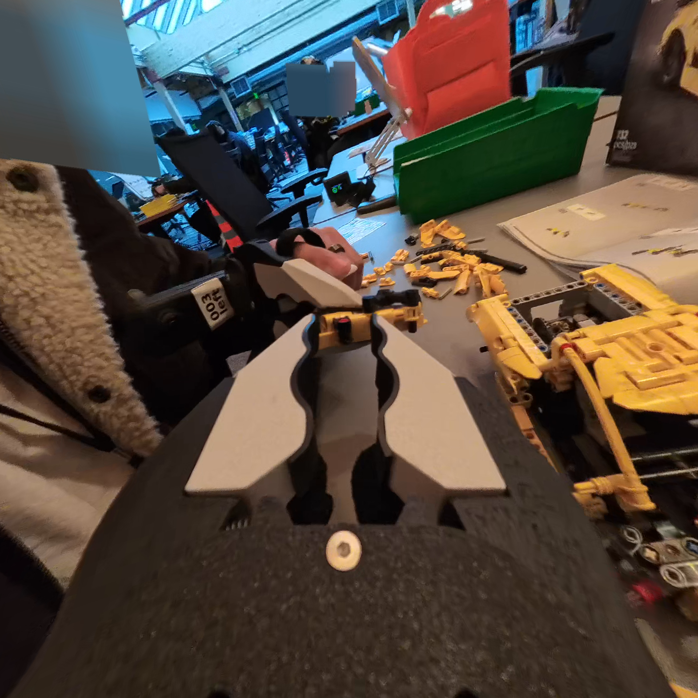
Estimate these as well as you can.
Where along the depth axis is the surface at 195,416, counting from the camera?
It's about 0.080 metres away.
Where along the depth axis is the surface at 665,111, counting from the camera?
It's about 0.360 metres away.
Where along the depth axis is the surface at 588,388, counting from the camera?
It's about 0.146 metres away.
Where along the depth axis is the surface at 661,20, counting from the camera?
It's about 0.337 metres away.
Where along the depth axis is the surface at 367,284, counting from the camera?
It's about 0.430 metres away.
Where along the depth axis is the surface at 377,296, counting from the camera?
It's about 0.159 metres away.
